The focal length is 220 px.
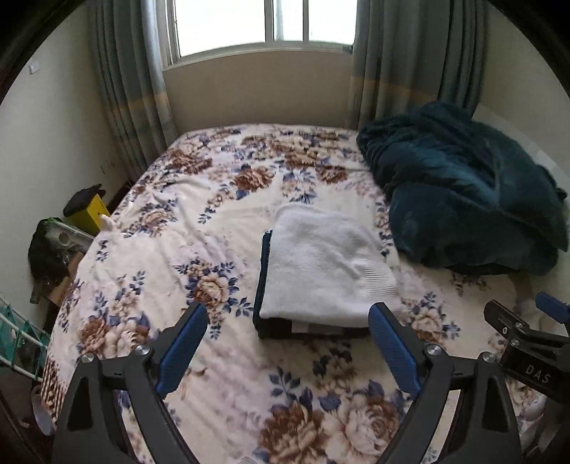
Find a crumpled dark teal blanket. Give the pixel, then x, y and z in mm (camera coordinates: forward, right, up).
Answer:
[459, 185], at (449, 483, 156)

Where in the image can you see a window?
[263, 24]

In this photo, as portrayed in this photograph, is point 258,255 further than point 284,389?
Yes

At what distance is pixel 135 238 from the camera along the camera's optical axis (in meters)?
0.61

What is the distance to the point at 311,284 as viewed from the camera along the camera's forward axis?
42.0 centimetres

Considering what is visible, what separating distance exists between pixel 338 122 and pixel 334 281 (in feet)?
4.04

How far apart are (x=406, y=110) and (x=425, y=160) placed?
80.2 centimetres

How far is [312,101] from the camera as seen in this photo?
46.49 inches

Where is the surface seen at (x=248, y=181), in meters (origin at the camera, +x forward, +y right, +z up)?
(0.786, -0.143, 0.225)

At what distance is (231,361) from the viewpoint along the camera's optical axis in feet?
1.27

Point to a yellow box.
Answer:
[90, 210]

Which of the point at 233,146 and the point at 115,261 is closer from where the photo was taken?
the point at 115,261

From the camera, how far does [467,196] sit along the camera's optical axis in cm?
43.2

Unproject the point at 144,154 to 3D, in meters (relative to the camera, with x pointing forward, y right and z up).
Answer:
(1.402, -1.157, 0.710)

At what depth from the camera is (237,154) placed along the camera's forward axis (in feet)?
3.05

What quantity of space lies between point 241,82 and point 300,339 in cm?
146.7

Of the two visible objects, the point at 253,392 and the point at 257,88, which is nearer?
the point at 253,392

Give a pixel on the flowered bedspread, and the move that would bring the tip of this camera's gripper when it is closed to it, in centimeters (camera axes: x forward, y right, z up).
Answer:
(171, 227), offset (50.6, -37.2, 7.9)

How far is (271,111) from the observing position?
4.153 feet

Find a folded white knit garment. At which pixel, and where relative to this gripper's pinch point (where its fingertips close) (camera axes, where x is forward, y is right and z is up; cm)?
(325, 266), offset (32.0, 8.3, -1.8)

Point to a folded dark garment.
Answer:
(261, 271)

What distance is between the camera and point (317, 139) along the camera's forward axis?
98.7 cm

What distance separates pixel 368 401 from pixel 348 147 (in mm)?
989
